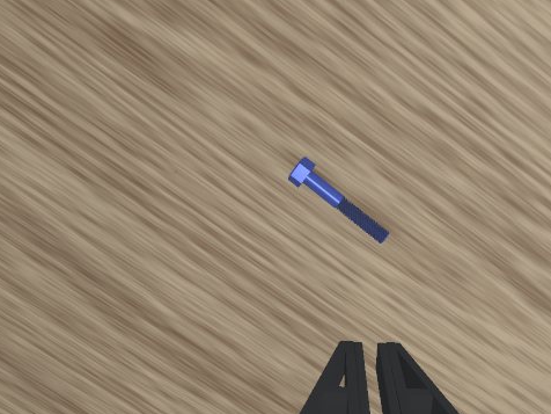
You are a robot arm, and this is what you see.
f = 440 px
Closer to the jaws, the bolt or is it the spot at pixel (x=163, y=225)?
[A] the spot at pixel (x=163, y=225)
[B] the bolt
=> B
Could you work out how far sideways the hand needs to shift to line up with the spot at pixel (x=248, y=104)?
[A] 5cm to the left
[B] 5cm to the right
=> A
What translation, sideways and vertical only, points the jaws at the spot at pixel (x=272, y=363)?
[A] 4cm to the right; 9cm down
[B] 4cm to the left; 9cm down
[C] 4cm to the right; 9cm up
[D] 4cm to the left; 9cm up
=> B
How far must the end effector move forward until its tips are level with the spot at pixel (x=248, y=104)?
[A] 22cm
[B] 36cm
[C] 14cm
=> C
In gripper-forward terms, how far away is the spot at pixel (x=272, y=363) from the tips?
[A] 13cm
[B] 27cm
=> A
